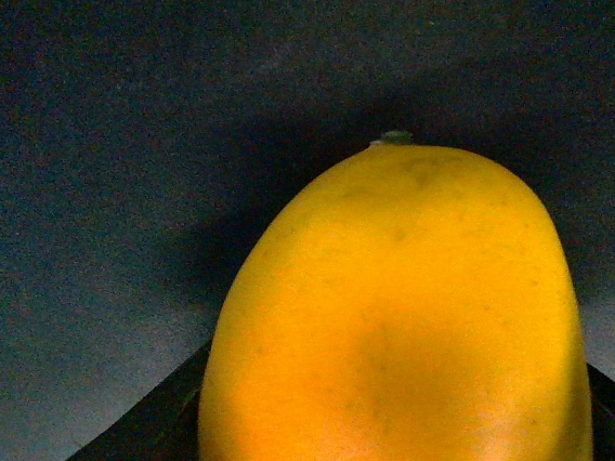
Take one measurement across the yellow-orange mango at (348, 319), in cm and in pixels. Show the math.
Real size ≈ 6.0 cm
Endpoints: (219, 319), (579, 319)
Size in the image = 579 − 219 = 360 px
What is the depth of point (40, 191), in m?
0.10
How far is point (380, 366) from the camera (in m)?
0.06
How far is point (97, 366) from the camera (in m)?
0.11
